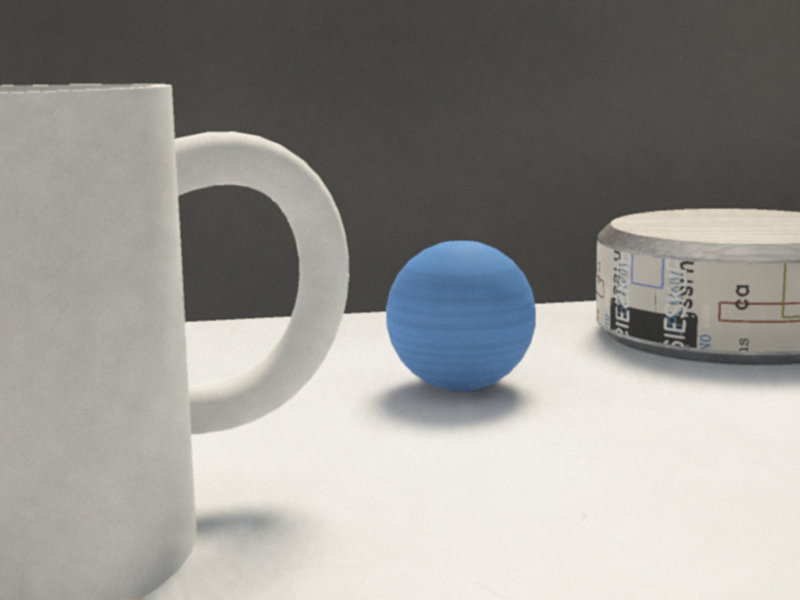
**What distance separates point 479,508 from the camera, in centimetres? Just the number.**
22.5

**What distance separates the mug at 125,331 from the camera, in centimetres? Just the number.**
18.0

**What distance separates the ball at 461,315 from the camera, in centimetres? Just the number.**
28.4

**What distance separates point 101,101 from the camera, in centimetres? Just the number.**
17.1

